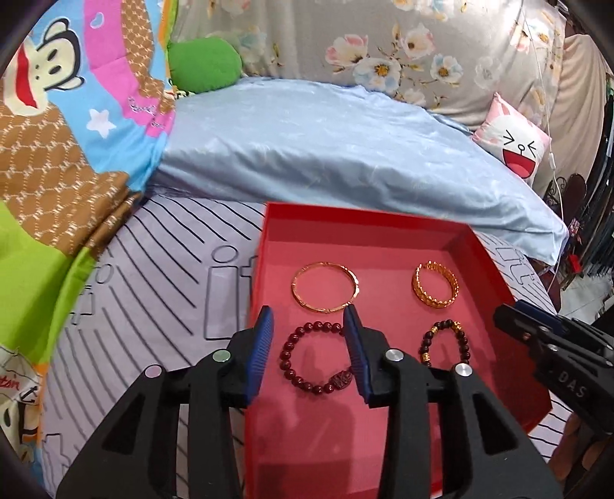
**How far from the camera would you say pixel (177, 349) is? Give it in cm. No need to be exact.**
15

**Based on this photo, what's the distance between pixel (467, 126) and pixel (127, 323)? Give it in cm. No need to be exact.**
138

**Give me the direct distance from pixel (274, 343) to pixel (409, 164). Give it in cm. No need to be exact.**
37

